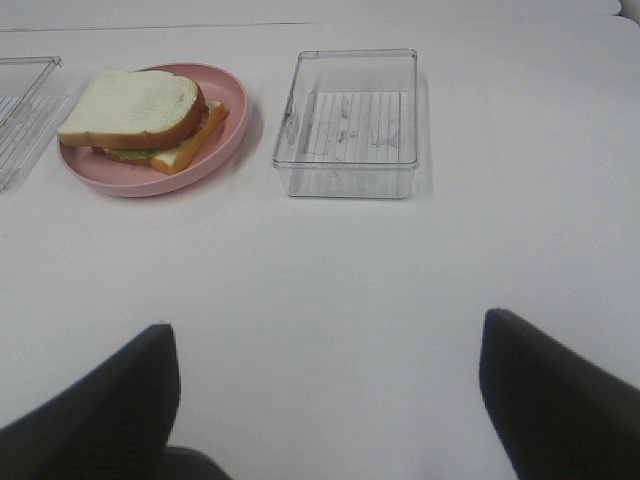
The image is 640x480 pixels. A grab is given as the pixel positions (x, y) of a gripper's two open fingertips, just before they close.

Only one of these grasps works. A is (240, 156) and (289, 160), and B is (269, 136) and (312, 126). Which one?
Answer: B

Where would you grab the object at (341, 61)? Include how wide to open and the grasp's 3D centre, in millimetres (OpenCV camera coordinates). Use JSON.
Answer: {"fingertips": [[282, 114], [306, 119]], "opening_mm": 28, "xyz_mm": [-28, -113, 538]}

